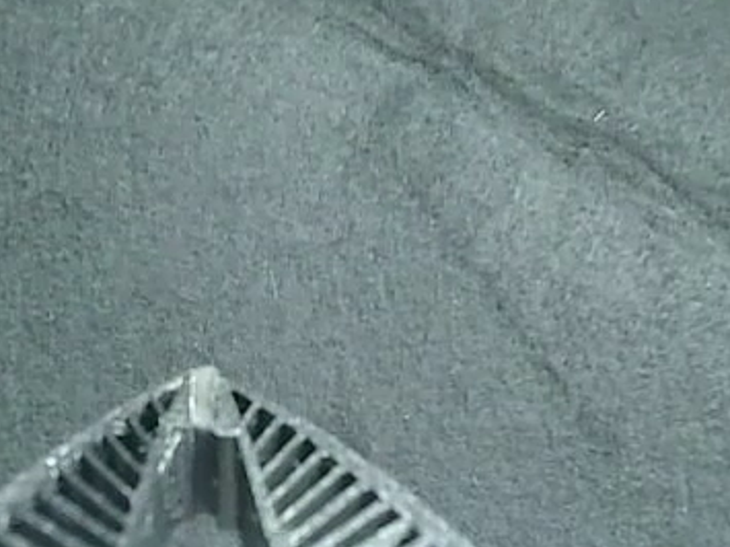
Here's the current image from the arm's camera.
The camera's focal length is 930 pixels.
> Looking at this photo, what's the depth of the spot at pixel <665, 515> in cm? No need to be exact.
17
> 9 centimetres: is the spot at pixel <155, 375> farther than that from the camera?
yes
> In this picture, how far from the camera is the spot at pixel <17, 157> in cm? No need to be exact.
17
